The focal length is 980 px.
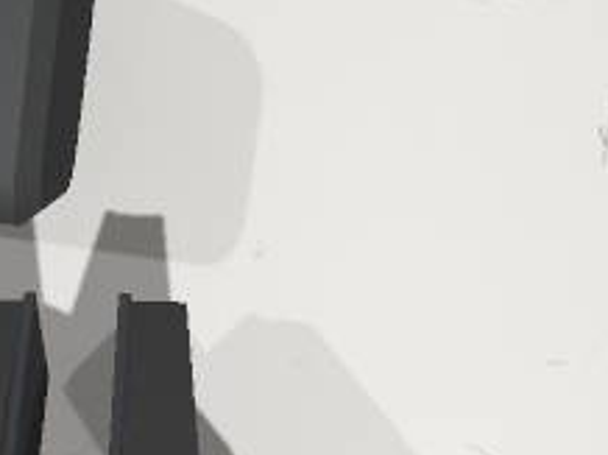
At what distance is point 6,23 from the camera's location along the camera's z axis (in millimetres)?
91

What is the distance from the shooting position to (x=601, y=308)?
0.13 meters

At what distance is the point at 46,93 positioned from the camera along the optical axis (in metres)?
0.09

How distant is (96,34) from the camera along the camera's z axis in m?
0.12

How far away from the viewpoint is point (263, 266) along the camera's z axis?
12.5 cm

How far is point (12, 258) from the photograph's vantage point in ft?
0.40

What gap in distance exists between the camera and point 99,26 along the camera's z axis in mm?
119

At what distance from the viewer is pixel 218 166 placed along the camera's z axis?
0.404ft
